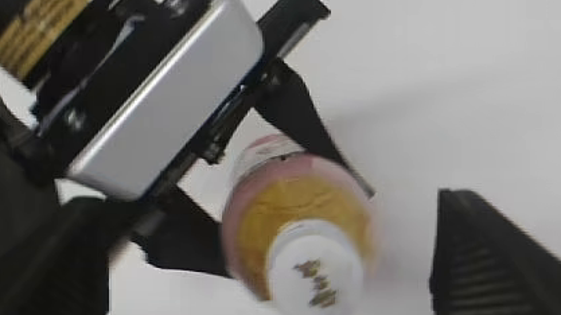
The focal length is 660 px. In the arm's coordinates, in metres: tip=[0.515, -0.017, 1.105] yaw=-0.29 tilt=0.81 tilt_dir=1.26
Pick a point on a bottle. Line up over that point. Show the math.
Bottle: at (296, 232)
Going straight down, the gripper lands at: (264, 291)
Gap right in the picture ≈ 0.009 m
Gap up in the picture ≈ 0.017 m
Picture right, in the arm's axes = (cos(yaw), sin(yaw)) = (cos(-0.29), sin(-0.29)) = (0.958, -0.286)
Picture up, in the arm's axes = (-sin(yaw), cos(yaw)) = (0.286, 0.958)
Move = gap right × picture right + gap up × picture up = 0.009 × (0.958, -0.286) + 0.017 × (0.286, 0.958) = (0.013, 0.014) m
Target = tip + move = (0.515, -0.017) + (0.013, 0.014) = (0.528, -0.003) m
Length of the move = √(0.013² + 0.014²) = 0.019 m
Lined up already (within 0.02 m)? 0.019 < 0.02, so yes
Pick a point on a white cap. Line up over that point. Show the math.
White cap: at (314, 261)
Going straight down, the gripper lands at: (264, 291)
Gap right in the picture ≈ 0.014 m
Gap up in the picture ≈ 0.007 m
Picture right, in the arm's axes = (cos(yaw), sin(yaw)) = (cos(-0.29), sin(-0.29)) = (0.958, -0.286)
Picture up, in the arm's axes = (-sin(yaw), cos(yaw)) = (0.286, 0.958)
Move = gap right × picture right + gap up × picture up = 0.014 × (0.958, -0.286) + 0.007 × (0.286, 0.958) = (0.015, 0.003) m
Target = tip + move = (0.515, -0.017) + (0.015, 0.003) = (0.530, -0.014) m
Length of the move = √(0.015² + 0.003²) = 0.015 m
Lined up already (within 0.02 m)? 0.015 < 0.02, so yes
